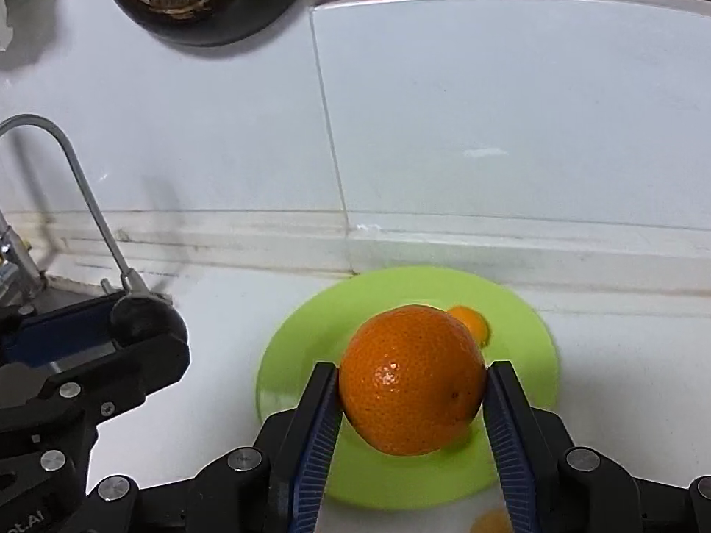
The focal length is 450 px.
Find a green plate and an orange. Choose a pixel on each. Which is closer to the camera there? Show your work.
Green plate: at (362, 478), depth ~ 25.3 cm
Orange: at (412, 365), depth ~ 10.5 cm
Depths: 10.5 < 25.3
Closer to the camera: orange
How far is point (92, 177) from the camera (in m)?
0.453
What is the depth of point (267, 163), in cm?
39.2
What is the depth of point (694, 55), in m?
0.256
